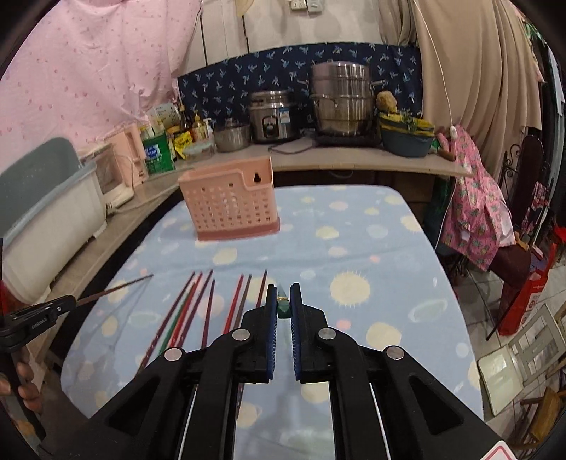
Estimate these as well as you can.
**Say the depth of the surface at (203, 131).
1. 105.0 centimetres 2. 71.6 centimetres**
1. 105.0 centimetres

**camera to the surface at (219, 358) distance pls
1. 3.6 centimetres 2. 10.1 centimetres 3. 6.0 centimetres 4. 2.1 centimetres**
3. 6.0 centimetres

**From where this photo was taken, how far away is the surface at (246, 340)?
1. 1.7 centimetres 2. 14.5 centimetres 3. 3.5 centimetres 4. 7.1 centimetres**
4. 7.1 centimetres

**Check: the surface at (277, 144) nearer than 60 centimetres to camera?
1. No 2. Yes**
1. No

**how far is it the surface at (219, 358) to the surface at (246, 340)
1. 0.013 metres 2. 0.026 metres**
1. 0.013 metres

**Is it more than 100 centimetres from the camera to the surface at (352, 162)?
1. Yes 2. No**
2. No

